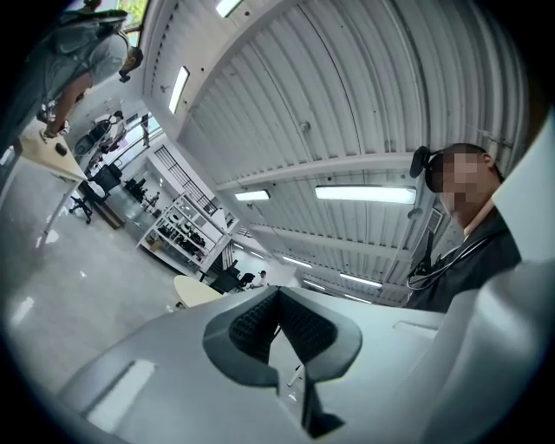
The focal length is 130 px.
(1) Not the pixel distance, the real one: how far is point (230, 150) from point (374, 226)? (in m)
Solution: 3.2
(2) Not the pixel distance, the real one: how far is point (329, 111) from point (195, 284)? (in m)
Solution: 2.5
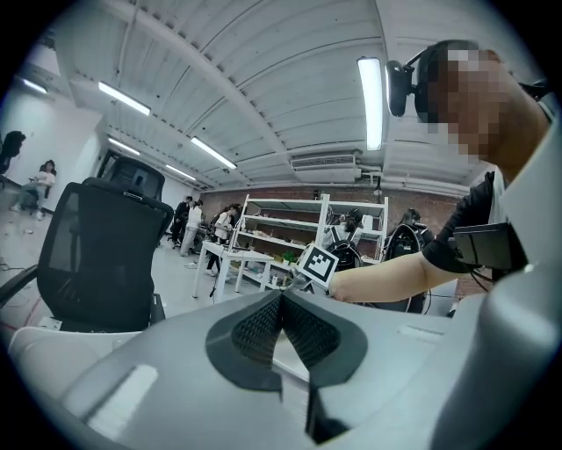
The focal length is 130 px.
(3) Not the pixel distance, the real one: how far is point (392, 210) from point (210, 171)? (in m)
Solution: 5.2
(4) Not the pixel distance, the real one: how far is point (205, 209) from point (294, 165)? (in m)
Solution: 4.4
